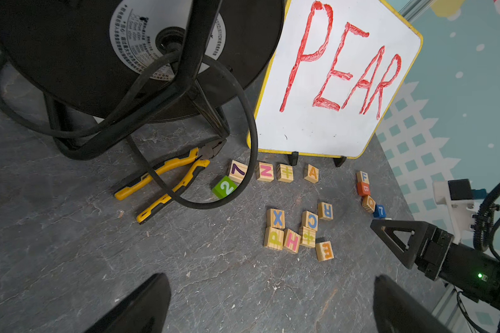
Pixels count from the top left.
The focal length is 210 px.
Q: In the camera view, which horizontal direction from the gripper is the whiteboard at pixel 315,117 in?
A: right
Q: The camera is staying still. Which way should the cube at pixel 326,209 move so it's centred from side to side in the photo?
A: left
Q: Is the block at pixel 273,235 located up or down from the whiteboard at pixel 315,117, as seen in the picture?
A: down
Q: To bring the whiteboard at pixel 315,117 over to the cube at pixel 326,209, does the robot need to move it down or up in the image?
A: down
